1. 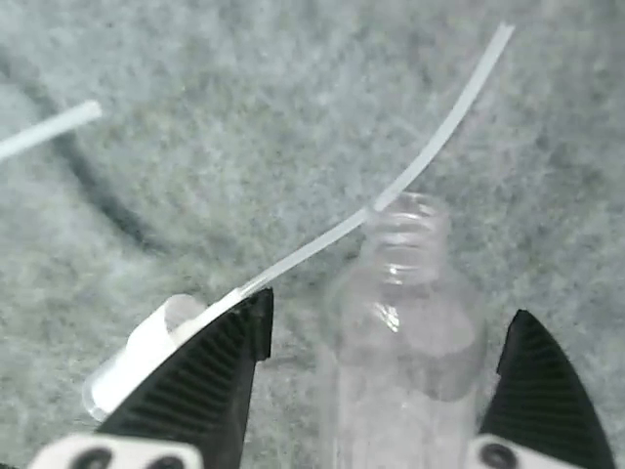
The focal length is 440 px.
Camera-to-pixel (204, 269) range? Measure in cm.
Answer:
Close to 13.0 centimetres.
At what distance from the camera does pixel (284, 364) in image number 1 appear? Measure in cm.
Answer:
Around 14.4 centimetres.
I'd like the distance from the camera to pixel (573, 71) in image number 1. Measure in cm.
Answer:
11.4 centimetres or so.
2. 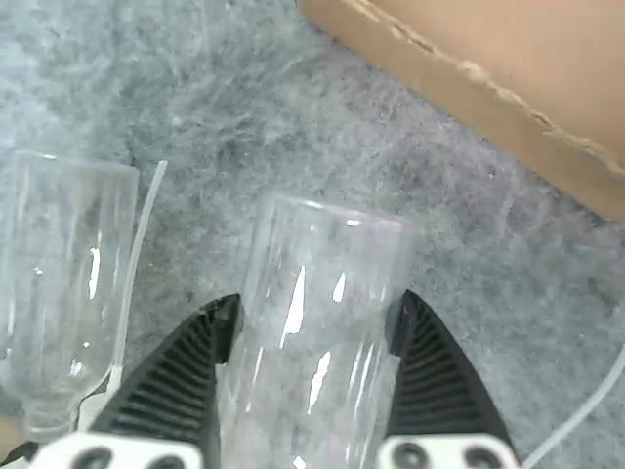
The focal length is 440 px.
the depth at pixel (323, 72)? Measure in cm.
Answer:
Roughly 19.8 centimetres.
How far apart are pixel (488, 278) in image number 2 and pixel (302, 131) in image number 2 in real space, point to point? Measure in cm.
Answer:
About 10.5 centimetres, straight-line.
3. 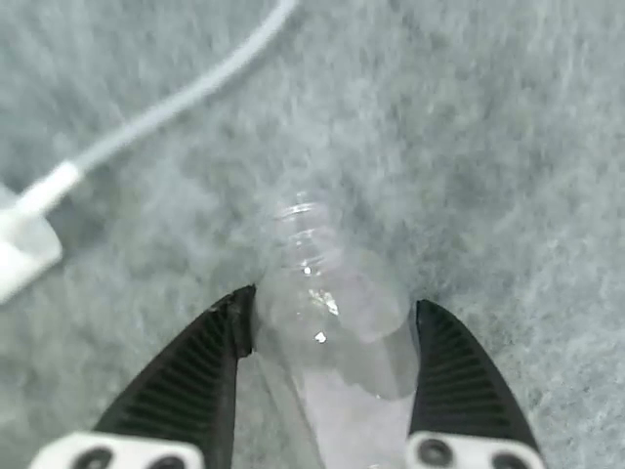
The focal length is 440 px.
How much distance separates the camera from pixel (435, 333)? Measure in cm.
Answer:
Looks like 11.4 centimetres.
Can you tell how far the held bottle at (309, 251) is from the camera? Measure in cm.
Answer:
Maybe 13.3 centimetres.
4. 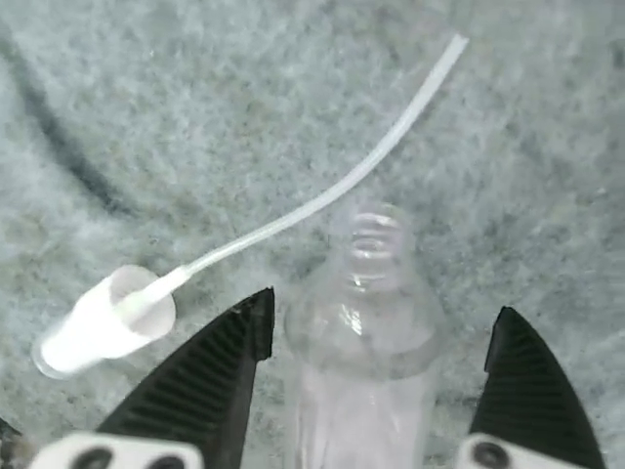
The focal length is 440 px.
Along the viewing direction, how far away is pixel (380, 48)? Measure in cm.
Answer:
I'd estimate 11.1 centimetres.
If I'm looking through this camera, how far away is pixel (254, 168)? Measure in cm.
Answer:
12.4 centimetres, roughly.
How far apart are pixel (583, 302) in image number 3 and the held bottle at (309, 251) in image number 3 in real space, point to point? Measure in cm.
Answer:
Roughly 12.4 centimetres in a straight line.
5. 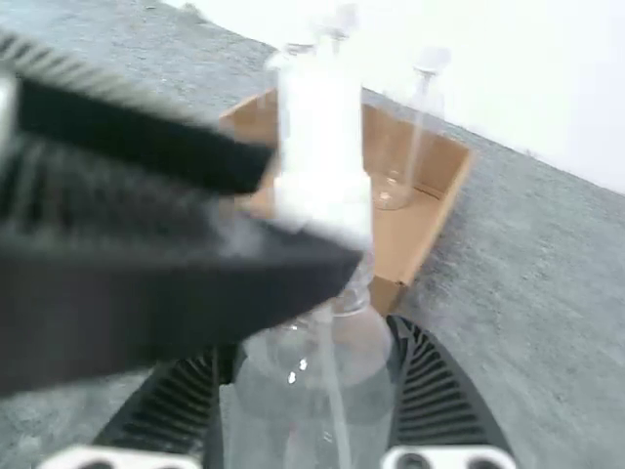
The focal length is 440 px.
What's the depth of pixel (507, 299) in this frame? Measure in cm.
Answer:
Its depth is about 26.7 centimetres.
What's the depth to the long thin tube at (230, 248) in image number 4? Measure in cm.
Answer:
It's about 13.2 centimetres away.
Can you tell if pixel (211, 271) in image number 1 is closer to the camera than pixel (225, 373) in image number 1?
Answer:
no
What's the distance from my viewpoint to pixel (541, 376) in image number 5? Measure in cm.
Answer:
23.2 centimetres or so.
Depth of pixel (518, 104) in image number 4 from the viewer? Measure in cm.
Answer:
Depth: 11.6 centimetres.
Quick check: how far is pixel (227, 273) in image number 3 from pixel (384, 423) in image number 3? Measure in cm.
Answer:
It comes to 7.1 centimetres.
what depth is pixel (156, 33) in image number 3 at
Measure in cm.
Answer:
Looks like 11.4 centimetres.
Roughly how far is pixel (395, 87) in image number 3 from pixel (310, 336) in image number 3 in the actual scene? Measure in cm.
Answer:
Around 8.1 centimetres, point to point.
